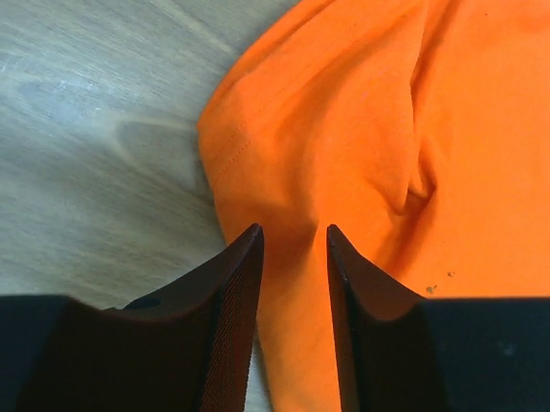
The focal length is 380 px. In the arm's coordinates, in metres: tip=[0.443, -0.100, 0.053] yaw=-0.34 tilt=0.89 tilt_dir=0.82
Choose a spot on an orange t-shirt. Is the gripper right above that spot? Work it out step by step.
Orange t-shirt: pixel (422, 110)
Going straight down, the gripper lands at: (281, 229)
Gap right in the image: about 0.087 m
Gap up in the image: about 0.055 m
Image right, in the arm's axes = (cos(yaw), sin(yaw)) = (cos(-0.34), sin(-0.34)) = (0.943, -0.333)
Image up, in the arm's axes = (-sin(yaw), cos(yaw)) = (0.333, 0.943)
Move = gap right * image right + gap up * image up = 0.087 * (0.943, -0.333) + 0.055 * (0.333, 0.943) = (0.100, 0.023) m
Target = tip + move = (0.443, -0.100) + (0.100, 0.023) = (0.543, -0.077) m
Distance to move = sqrt(0.100^2 + 0.023^2) = 0.103 m
Lined up (within 0.02 m)? 0.103 >= 0.02, so no
